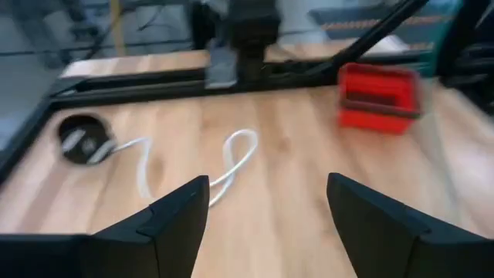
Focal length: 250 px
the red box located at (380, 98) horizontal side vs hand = right
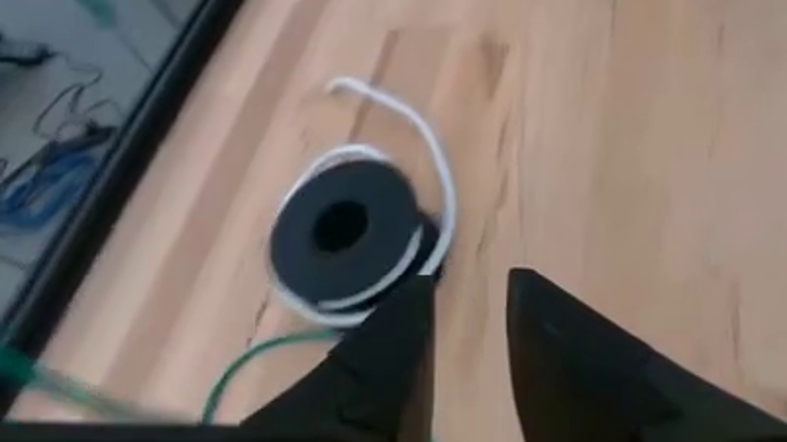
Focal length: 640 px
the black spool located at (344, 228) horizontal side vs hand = left
